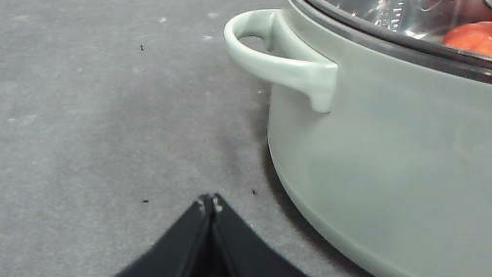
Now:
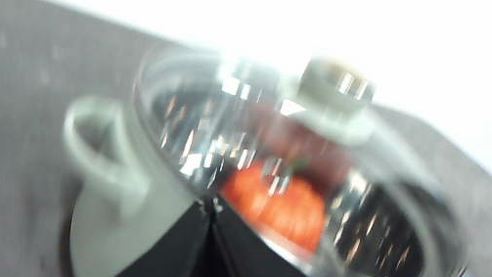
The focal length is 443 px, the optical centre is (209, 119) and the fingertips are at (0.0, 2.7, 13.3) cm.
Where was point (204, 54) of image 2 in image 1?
out of view
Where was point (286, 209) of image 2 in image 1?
out of view
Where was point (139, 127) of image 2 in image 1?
[306, 9]
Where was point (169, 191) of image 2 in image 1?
[367, 61]
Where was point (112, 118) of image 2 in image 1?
[274, 19]
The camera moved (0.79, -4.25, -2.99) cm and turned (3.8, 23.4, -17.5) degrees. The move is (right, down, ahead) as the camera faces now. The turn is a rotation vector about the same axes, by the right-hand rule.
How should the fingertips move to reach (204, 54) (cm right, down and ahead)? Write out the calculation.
Match in image 1: out of view, so can't triangulate
Estimated depth ≈ 36.1 cm
Right of the camera = (x − centre x) × depth / focal length = (204 − 209) × 36.1 / 443 = -0.4 cm
Down from the camera = (y − centre y) × depth / focal length = (54 − 119) × 36.1 / 443 = -5.3 cm
From the fingertips = (right, down, depth) − fingertips = (-0.4, -5.3, 36.1) − (0.0, 2.7, 13.3) = (-0.4, -8.0, 22.8) cm
Would the fingertips close on that exact spot? no
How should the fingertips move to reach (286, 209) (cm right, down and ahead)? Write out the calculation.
Match in image 1: out of view, so can't triangulate
Estimated depth ≈ 31.5 cm
Right of the camera = (x − centre x) × depth / focal length = (286 − 209) × 31.5 / 443 = 5.5 cm
Down from the camera = (y − centre y) × depth / focal length = (209 − 119) × 31.5 / 443 = 6.4 cm
From the fingertips = (right, down, depth) − fingertips = (5.5, 6.4, 31.5) − (0.0, 2.7, 13.3) = (5.5, 3.7, 18.2) cm
Would the fingertips close on that exact spot? no
